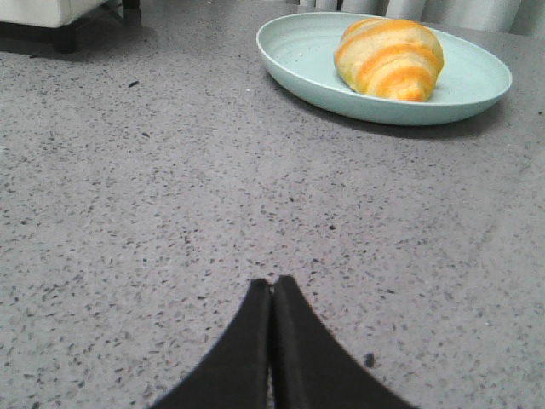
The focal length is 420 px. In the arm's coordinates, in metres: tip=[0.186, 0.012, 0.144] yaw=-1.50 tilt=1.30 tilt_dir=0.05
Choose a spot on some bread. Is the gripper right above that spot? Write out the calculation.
Bread: at (390, 59)
Spot straight below the gripper: (271, 382)
Error right in the picture ≈ 0.085 m
Error up in the picture ≈ 0.217 m
Picture right, in the arm's axes = (cos(yaw), sin(yaw)) = (cos(-1.50), sin(-1.50)) = (0.071, -0.997)
Picture up, in the arm's axes = (-sin(yaw), cos(yaw)) = (0.997, 0.071)
Move = error right × picture right + error up × picture up = 0.085 × (0.071, -0.997) + 0.217 × (0.997, 0.071) = (0.222, -0.069) m
Target = tip + move = (0.186, 0.012) + (0.222, -0.069) = (0.408, -0.057) m
Length of the move = √(0.222² + (-0.069)²) = 0.232 m
Lined up (within 0.02 m)? 0.232 ≥ 0.02, so no
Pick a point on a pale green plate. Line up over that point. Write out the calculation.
Pale green plate: at (298, 64)
Spot straight below the gripper: (271, 382)
Error right in the picture ≈ 0.027 m
Error up in the picture ≈ 0.285 m
Picture right, in the arm's axes = (cos(yaw), sin(yaw)) = (cos(-1.50), sin(-1.50)) = (0.071, -0.997)
Picture up, in the arm's axes = (-sin(yaw), cos(yaw)) = (0.997, 0.071)
Move = error right × picture right + error up × picture up = 0.027 × (0.071, -0.997) + 0.285 × (0.997, 0.071) = (0.286, -0.007) m
Target = tip + move = (0.186, 0.012) + (0.286, -0.007) = (0.472, 0.005) m
Length of the move = √(0.286² + (-0.007)²) = 0.286 m
Already lined up (within 0.02 m)? 0.286 ≥ 0.02, so no
